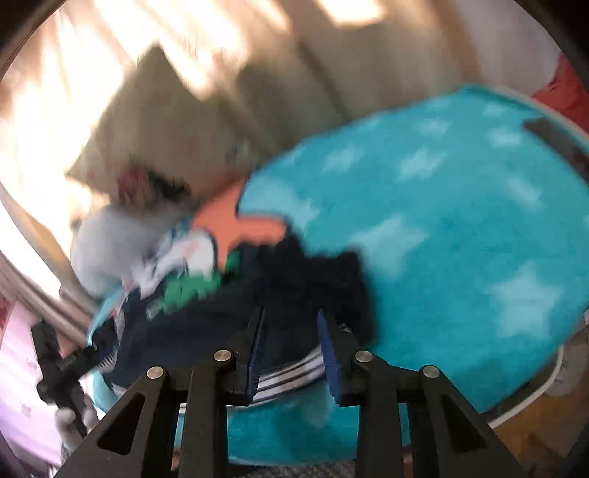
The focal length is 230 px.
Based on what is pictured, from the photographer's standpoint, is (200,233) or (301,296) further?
(200,233)

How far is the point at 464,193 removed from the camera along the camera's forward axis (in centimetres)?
16.1

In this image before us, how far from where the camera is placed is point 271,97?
0.326 metres

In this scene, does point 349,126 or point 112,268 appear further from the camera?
point 112,268

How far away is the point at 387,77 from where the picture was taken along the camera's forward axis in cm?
29.3

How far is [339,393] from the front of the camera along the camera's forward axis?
64mm

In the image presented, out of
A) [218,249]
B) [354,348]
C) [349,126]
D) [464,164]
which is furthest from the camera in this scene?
[349,126]

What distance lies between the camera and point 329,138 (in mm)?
360

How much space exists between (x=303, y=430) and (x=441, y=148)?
0.319m

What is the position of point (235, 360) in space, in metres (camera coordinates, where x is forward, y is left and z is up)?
(0.075, 0.020, -0.040)

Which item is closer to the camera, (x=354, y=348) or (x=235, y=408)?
(x=354, y=348)

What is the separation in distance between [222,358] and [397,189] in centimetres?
21.7

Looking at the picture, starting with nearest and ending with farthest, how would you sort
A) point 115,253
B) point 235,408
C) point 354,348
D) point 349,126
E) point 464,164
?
point 354,348, point 235,408, point 464,164, point 349,126, point 115,253

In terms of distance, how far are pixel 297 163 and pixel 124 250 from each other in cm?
41.6

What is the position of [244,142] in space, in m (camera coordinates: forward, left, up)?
(0.372, 0.083, 0.203)

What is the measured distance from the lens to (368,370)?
68 millimetres

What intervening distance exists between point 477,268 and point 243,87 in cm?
40.8

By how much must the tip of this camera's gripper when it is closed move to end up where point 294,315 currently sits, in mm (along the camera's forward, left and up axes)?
(35, -2, -10)

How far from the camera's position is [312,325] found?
152 mm

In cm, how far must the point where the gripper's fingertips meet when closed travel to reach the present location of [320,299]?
4.1

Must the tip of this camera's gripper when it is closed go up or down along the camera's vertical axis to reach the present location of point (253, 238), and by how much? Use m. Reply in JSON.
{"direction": "up", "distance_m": 0.055}

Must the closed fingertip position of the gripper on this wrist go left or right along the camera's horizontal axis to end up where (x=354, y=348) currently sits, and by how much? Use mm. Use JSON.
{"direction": "right", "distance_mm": 25}

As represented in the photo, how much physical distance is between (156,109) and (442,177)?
385 mm

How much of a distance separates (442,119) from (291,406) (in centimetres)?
41.3

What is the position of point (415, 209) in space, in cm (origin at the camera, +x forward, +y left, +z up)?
(18.1, -11.3, 4.0)

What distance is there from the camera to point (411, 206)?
18.6cm

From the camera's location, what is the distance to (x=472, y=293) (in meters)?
0.114
